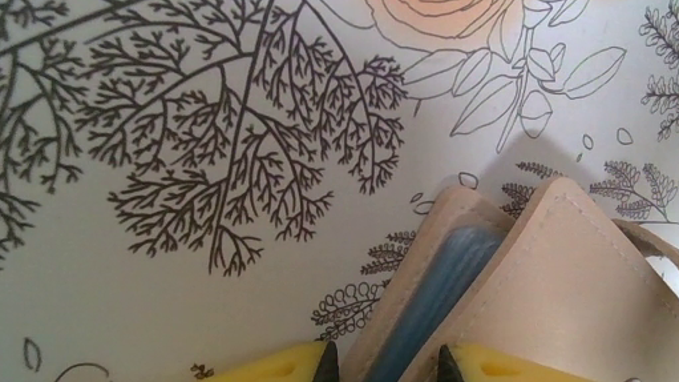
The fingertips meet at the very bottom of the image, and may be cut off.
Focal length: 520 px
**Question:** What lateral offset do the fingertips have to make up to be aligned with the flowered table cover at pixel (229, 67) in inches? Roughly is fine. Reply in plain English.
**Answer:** My estimate is 1 in to the left.

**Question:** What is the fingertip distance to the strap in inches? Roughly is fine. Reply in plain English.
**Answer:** 3 in from the fingertips.

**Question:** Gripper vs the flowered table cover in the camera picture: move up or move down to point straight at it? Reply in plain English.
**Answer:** Shift up, then it points at the flowered table cover.

